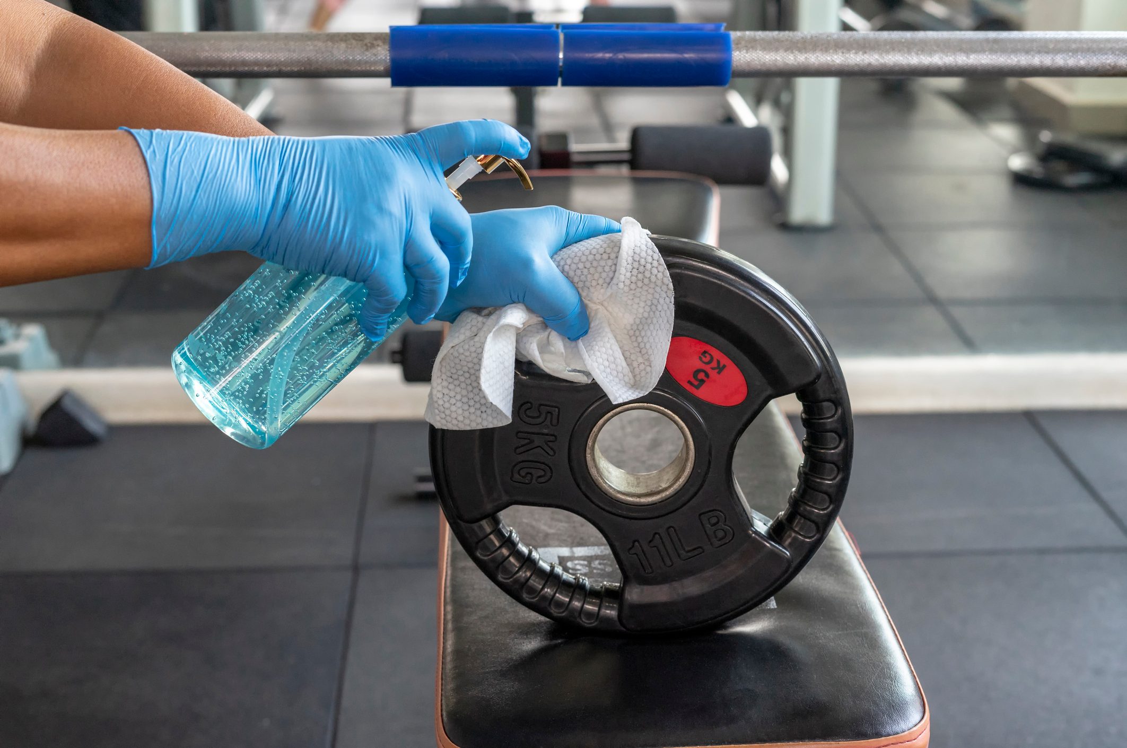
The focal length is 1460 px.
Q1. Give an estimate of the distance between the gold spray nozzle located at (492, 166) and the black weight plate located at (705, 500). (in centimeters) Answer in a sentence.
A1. Between the gold spray nozzle located at (492, 166) and the black weight plate located at (705, 500), the distance is 20.4 centimeters.

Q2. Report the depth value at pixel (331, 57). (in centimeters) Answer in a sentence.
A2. The distance between the lens and pixel (331, 57) is 89.4 centimeters.

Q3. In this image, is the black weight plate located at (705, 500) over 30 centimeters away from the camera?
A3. yep

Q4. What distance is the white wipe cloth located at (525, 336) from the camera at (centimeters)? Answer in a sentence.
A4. The depth of the white wipe cloth located at (525, 336) is 72.9 centimeters.

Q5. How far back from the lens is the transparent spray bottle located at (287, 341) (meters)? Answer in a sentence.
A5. Looking through the camera, the transparent spray bottle located at (287, 341) is about 0.772 meters away.

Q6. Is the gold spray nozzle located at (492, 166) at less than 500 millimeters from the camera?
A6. nope

